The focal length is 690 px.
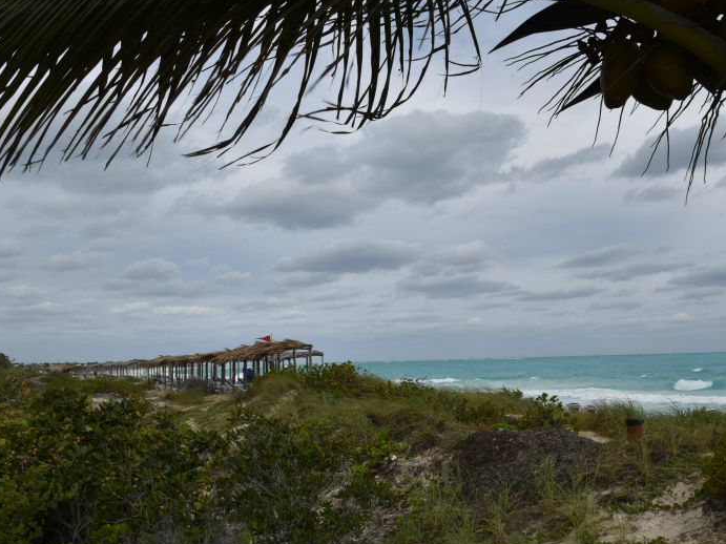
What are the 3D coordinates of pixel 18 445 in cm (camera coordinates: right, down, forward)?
(-250, 128, 525)

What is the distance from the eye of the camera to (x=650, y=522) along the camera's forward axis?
5.57 metres

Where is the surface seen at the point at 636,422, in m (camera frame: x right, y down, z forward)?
(3.21, 1.77, 7.82)

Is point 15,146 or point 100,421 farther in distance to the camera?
point 100,421

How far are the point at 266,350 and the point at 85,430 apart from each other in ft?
57.7

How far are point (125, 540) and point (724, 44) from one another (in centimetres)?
393

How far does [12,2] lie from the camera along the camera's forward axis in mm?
2328

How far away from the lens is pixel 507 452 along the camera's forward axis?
7476 mm

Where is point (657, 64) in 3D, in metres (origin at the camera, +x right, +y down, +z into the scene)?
(1.05, -0.74, 2.42)

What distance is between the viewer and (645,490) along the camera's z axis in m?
6.24

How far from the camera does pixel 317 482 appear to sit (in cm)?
475

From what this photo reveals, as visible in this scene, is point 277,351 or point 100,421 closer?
point 100,421

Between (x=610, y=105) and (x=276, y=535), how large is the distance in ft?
11.1

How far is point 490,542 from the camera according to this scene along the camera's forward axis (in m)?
5.56

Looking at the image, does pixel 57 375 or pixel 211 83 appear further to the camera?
pixel 57 375

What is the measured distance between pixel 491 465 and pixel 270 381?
28.4 ft

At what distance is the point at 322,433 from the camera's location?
6.10 meters

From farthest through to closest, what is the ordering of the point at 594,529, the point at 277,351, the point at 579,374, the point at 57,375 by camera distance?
the point at 579,374, the point at 57,375, the point at 277,351, the point at 594,529

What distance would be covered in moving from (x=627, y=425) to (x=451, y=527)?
10.0ft

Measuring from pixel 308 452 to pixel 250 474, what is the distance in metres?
0.43

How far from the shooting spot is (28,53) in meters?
2.14

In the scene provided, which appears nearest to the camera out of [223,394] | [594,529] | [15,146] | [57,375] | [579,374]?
[15,146]

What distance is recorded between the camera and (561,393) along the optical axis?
3607cm
